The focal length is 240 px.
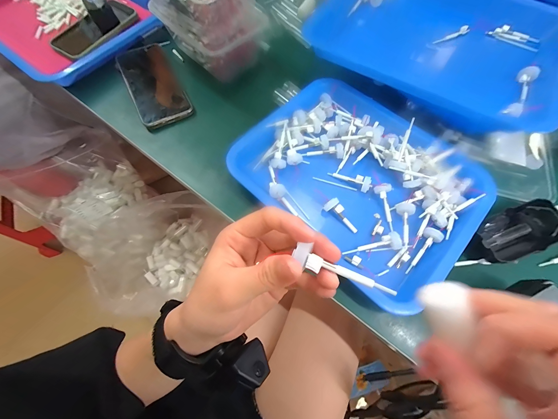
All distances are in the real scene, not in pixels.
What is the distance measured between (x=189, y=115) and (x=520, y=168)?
47.8cm

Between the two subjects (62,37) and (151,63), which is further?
(62,37)

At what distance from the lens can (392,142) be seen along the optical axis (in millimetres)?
321

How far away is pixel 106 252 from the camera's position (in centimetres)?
77.0

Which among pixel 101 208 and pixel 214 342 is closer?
pixel 214 342

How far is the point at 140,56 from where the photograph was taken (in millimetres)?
387

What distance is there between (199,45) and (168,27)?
108mm

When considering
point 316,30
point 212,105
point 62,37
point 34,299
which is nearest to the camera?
point 316,30

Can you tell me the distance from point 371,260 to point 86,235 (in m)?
0.866

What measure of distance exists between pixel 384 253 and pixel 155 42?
49.3cm

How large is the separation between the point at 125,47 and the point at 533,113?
1.955 feet

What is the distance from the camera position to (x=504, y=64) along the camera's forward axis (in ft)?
1.089

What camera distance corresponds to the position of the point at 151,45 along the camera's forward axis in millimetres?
401

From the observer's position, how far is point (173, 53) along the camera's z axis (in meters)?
0.409

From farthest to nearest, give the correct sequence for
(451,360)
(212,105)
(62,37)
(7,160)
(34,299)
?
(34,299)
(7,160)
(62,37)
(212,105)
(451,360)

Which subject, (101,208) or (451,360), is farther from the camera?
(101,208)

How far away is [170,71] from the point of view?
1.259 ft

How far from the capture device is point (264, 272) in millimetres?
141

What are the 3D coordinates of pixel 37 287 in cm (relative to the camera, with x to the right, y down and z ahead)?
(-105.7, 34.0, 103.5)

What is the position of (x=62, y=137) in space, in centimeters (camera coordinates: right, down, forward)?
(-58.1, -19.2, 63.4)

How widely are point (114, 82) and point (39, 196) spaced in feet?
1.666

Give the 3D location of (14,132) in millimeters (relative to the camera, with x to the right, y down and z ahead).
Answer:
(-630, -182, 562)

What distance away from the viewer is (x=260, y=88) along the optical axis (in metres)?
0.395
